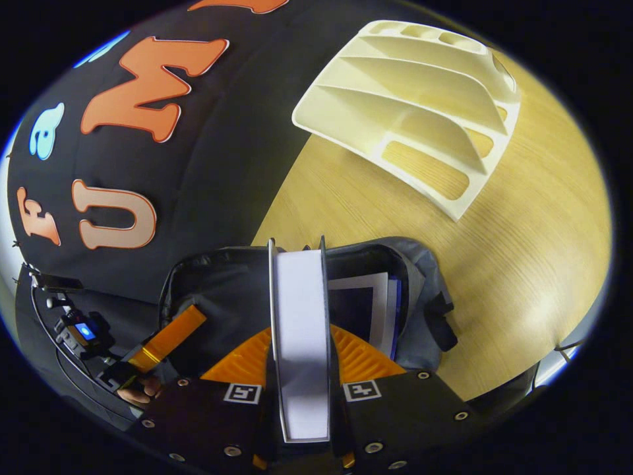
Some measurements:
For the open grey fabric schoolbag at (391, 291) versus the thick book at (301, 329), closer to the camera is the thick book.
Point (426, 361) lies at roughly 21 cm from the camera.
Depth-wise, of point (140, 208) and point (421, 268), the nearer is point (421, 268).
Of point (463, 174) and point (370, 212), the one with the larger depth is point (370, 212).
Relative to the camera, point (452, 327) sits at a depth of 21 cm.
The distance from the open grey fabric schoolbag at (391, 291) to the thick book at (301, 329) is 18 cm.
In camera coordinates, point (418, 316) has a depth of 24 cm.
